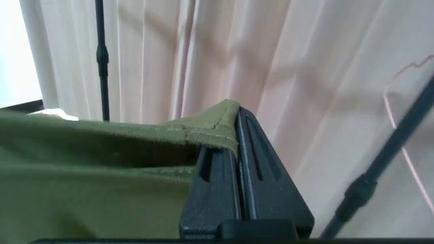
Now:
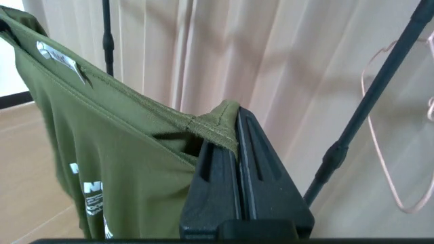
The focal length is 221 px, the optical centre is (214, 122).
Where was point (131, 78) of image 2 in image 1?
[130, 91]
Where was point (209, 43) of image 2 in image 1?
[212, 55]
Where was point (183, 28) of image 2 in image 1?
[183, 40]
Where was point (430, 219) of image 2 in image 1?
out of view
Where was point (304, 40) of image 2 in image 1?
[315, 52]
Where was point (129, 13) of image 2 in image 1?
[128, 25]
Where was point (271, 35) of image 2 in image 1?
[279, 47]
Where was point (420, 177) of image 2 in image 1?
out of view
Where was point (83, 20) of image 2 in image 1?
[80, 32]
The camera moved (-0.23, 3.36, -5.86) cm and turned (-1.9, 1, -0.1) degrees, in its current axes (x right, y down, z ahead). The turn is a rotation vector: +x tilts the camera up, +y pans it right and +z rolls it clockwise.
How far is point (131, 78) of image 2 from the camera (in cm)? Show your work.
In image 1: (130, 91)
Lens distortion: small
Corrected for the turn = (130, 91) rotated by (1.9, -1, 0.1) degrees = (125, 83)
Shift in x = 125 - 131 = -6 px, too small to triangulate
Depth by eye ≈ 100.8 cm
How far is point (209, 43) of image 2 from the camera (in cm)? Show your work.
In image 1: (212, 55)
Lens distortion: small
Corrected for the turn = (212, 55) rotated by (1.9, -1, 0.1) degrees = (208, 47)
Shift in y = 47 - 43 = 4 px, too small to triangulate
Depth by eye ≈ 72.0 cm
